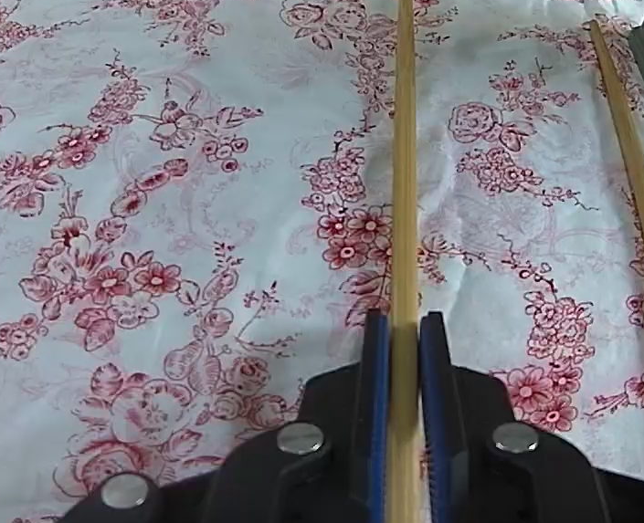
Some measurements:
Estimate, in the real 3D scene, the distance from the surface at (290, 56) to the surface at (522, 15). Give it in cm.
I'd say 10.2 centimetres.
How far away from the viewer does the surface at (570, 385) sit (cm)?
It's about 12.4 centimetres away.
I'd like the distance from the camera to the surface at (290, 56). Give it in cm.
The surface at (290, 56) sits about 18.1 centimetres away.
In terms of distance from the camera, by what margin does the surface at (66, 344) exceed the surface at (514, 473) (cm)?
Roughly 5.2 centimetres.
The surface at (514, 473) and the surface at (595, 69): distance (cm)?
About 17.5 centimetres.
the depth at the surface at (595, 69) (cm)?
Depth: 18.9 centimetres.
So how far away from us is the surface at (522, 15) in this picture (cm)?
It's about 20.5 centimetres away.
